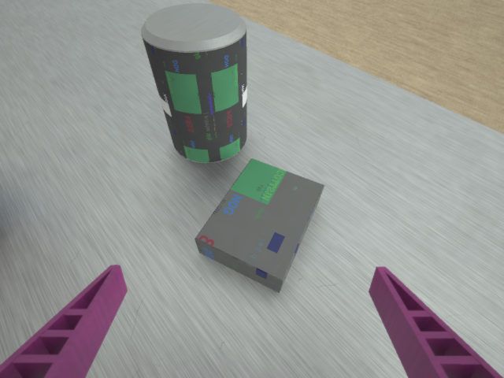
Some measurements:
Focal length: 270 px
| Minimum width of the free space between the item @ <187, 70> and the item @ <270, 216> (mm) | 26 |
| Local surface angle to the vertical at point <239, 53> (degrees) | 0 |
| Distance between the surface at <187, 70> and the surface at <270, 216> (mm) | 114 |
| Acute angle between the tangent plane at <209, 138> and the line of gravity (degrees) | 0 |
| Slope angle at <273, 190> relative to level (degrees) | 0 |
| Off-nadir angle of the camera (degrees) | 38 |
